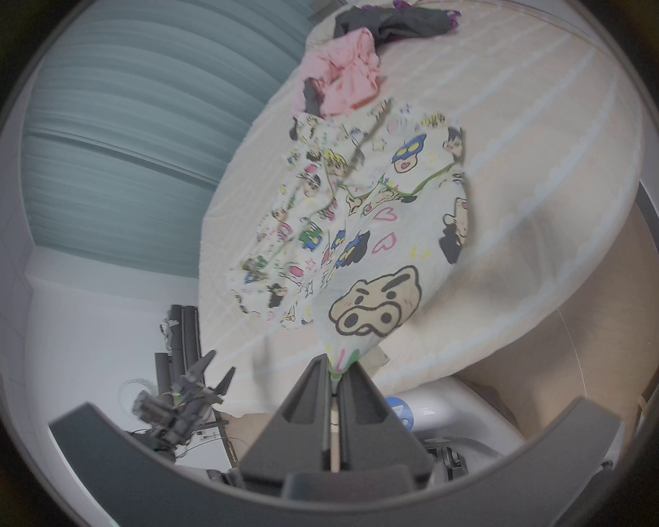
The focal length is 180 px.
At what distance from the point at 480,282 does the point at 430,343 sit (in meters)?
0.083

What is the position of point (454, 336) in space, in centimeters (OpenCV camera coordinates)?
(13.2, 7.6, 15.5)

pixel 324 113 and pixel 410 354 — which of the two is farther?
pixel 324 113

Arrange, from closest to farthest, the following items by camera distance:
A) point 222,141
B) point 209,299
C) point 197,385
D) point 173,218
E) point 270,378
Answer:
point 197,385 < point 270,378 < point 209,299 < point 222,141 < point 173,218

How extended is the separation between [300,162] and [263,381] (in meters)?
0.527

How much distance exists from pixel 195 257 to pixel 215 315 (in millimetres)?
1841

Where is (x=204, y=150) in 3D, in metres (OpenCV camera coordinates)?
(-1.036, -0.942, 1.130)

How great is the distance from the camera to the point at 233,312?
20.77 inches

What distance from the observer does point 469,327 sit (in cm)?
14.6

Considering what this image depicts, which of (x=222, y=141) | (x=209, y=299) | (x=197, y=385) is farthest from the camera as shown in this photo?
(x=222, y=141)

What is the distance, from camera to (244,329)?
0.461 meters

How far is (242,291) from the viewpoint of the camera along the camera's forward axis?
1.284ft

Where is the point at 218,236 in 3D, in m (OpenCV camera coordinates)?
(-0.560, -0.138, 0.811)

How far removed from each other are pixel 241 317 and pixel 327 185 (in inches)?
17.11

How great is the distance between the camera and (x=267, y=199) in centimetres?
48.5

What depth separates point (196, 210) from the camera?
4.960 ft

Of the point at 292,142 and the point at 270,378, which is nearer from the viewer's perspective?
the point at 270,378

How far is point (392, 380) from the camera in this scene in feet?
0.635

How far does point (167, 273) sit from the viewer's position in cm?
195.7

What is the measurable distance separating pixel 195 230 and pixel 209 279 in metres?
1.314

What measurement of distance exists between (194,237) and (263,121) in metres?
1.617

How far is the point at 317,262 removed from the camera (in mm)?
303
